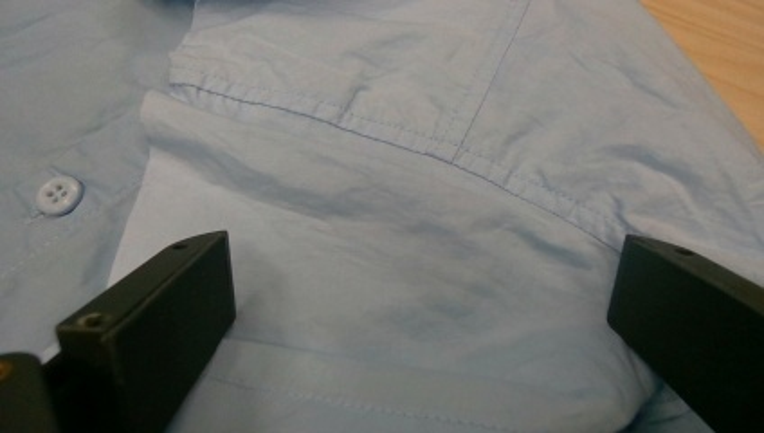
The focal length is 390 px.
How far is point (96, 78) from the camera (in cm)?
13.1
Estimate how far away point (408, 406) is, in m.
0.083
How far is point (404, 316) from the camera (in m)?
0.091
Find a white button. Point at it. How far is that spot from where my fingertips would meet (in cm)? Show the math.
Where the fingertips would meet: pixel (412, 239), depth: about 11.2 cm
White button: pixel (60, 193), depth: about 10.6 cm
Forward = object depth - fingertip depth = 10.6 - 11.2 = -0.6 cm
Right of the fingertips: about -9.7 cm
Down from the fingertips: about -1.3 cm
Distance = sqrt(forward^2 + right^2 + down^2) = sqrt((-0.6)^2 + (-9.7)^2 + (-1.3)^2) = 9.8 cm
